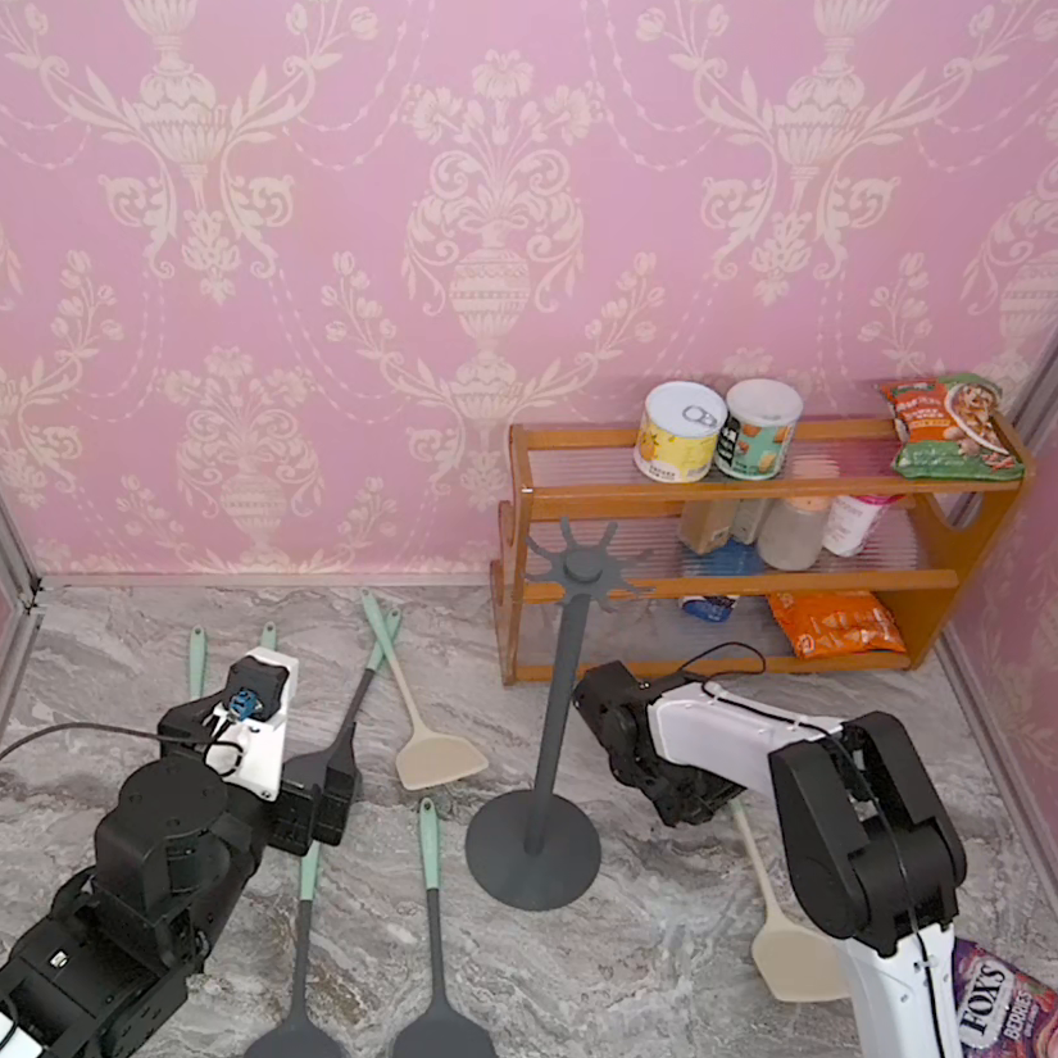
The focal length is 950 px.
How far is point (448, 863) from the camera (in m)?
0.976
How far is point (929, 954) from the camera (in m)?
0.610
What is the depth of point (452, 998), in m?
0.889
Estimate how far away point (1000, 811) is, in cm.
102.0
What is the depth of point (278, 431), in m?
1.088
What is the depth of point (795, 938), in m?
0.921
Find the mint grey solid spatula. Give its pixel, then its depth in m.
(449, 1050), 0.835 m
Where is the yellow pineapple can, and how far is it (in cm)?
(676, 443), 87.7 cm
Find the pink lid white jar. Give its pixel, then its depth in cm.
(793, 532), 101.0 cm
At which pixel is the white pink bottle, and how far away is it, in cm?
(853, 516), 98.5 cm
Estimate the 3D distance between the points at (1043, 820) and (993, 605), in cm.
26.0
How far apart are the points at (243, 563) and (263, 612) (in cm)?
9.3
